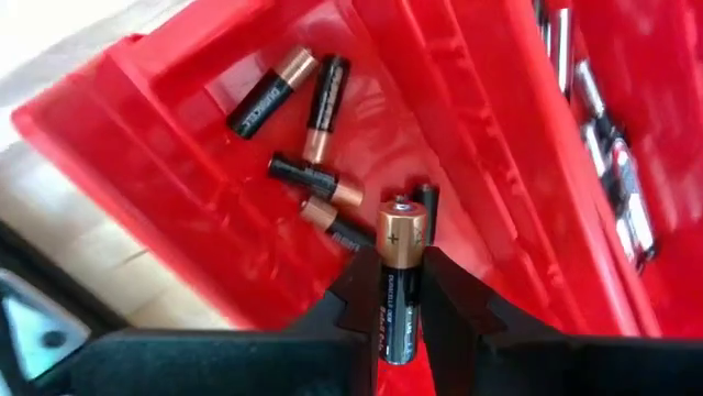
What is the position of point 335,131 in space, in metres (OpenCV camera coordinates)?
(-0.009, -0.035, 0.178)

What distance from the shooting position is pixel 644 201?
0.699 ft

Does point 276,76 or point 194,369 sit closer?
point 194,369

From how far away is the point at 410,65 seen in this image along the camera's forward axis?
0.149m

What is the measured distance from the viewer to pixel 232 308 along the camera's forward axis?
0.312 ft

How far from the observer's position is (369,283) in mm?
79

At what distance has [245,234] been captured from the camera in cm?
11.8

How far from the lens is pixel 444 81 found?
0.429 feet

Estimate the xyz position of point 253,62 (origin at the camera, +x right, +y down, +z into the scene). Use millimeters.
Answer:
(-46, -63, 161)

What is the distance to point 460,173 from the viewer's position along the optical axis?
0.172m

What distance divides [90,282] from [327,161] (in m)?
0.138

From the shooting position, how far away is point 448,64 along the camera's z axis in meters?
0.119

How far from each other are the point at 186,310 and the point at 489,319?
18.4cm

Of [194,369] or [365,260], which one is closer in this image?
[194,369]

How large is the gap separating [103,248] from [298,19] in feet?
0.483

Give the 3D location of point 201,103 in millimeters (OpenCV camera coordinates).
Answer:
(-66, -42, 152)

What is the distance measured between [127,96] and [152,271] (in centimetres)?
11.4

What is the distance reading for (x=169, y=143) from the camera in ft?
0.361

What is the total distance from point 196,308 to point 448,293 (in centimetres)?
17.1

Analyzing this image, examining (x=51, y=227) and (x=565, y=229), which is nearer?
(x=565, y=229)

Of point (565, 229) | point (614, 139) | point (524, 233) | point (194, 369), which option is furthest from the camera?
point (614, 139)

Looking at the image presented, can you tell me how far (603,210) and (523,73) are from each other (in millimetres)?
47

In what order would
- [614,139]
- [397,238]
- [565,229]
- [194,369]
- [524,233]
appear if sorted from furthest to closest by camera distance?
[614,139]
[524,233]
[565,229]
[397,238]
[194,369]
